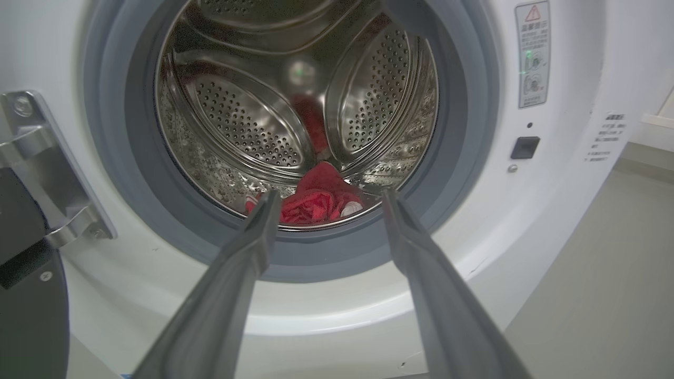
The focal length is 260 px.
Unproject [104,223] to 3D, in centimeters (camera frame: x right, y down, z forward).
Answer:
(-22.2, 4.0, 23.7)

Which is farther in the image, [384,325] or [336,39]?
[336,39]

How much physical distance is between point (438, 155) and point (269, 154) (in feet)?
1.579

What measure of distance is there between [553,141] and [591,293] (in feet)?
2.217

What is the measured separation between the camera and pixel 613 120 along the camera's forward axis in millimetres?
213

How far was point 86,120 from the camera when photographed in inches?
7.50

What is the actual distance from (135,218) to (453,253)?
34.7 centimetres

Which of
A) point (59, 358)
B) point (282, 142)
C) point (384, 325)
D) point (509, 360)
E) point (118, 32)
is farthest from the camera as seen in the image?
point (282, 142)

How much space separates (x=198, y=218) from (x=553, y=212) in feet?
1.261

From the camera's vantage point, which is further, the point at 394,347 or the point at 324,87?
the point at 324,87

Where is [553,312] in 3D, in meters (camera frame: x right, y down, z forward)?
(0.515, 0.311, 0.592)

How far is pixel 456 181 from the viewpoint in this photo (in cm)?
25.4

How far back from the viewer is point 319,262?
30.8 cm

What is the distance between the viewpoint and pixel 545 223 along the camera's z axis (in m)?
0.272

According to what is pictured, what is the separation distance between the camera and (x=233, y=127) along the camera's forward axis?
2.043 ft

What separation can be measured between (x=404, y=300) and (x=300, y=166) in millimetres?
453

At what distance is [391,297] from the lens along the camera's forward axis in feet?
1.127

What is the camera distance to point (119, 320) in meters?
0.292

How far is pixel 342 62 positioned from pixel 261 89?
0.200 meters

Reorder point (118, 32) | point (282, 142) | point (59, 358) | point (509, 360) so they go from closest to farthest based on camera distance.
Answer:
point (509, 360) → point (118, 32) → point (59, 358) → point (282, 142)

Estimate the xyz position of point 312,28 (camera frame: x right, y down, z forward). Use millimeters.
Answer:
(-53, -330, 550)

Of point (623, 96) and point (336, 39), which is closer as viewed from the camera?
point (623, 96)

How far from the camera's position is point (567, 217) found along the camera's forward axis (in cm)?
27.2
